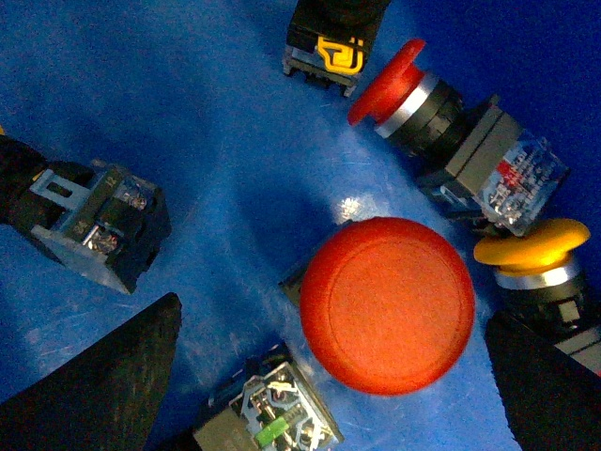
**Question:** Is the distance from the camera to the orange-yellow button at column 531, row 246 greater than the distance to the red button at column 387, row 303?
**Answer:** Yes.

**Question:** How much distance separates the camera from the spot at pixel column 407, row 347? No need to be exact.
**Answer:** Approximately 76 millimeters.

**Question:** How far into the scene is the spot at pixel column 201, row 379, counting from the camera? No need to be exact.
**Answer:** Approximately 140 millimeters.

